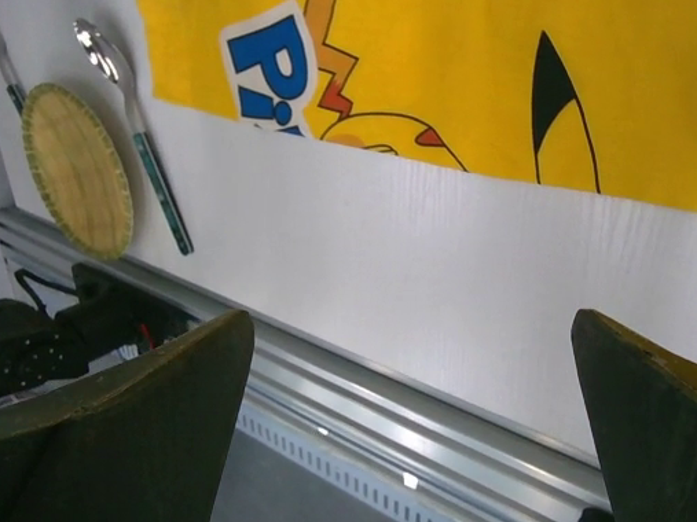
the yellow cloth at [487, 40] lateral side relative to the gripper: Right.
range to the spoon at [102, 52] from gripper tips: 432 millimetres.
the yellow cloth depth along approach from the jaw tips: 182 millimetres.
